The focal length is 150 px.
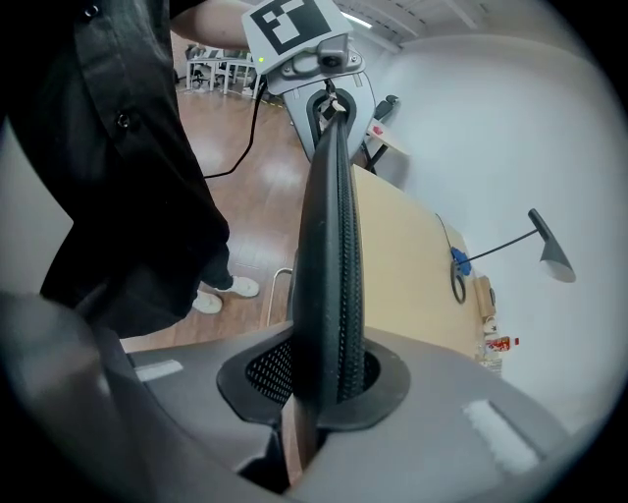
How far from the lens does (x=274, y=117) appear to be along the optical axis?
198.3 centimetres

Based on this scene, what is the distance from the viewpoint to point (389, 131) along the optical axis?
138.4cm

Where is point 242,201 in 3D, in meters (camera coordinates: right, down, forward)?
(-0.631, -0.391, 1.151)

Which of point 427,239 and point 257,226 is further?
point 257,226

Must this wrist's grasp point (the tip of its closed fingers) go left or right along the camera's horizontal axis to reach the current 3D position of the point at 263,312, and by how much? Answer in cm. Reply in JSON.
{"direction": "left", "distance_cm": 34.4}

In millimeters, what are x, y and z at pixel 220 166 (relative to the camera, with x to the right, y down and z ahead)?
(-962, -809, 1209)

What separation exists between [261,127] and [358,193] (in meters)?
2.221

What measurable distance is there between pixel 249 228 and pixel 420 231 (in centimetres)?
110.2

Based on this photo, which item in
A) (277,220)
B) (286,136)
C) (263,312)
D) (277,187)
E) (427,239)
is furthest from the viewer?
(286,136)

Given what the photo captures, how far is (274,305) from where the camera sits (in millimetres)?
943

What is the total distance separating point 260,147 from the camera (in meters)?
1.516

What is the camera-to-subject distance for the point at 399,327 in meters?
0.316

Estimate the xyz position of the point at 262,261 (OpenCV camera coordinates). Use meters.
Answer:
(-0.394, 0.100, 1.027)

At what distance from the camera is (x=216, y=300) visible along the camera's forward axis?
30.55 inches

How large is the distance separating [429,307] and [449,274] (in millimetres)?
285

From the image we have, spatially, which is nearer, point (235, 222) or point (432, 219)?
point (432, 219)

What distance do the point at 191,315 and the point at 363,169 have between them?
1.236 m

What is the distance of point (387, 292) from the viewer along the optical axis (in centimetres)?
34.6

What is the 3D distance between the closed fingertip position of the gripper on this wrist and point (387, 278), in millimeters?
322

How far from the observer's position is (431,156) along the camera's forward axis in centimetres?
120.8

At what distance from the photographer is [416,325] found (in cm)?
33.9

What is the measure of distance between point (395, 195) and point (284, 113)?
9.637 feet

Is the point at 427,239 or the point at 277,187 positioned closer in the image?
the point at 427,239

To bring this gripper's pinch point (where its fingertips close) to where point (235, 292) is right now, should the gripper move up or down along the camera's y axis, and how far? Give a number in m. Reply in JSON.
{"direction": "down", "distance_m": 0.231}

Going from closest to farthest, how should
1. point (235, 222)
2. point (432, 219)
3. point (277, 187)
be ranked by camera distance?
point (432, 219)
point (235, 222)
point (277, 187)

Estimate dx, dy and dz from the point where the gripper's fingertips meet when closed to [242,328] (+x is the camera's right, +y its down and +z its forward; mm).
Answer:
(-456, 450, 693)

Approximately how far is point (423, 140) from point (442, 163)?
49.8 centimetres
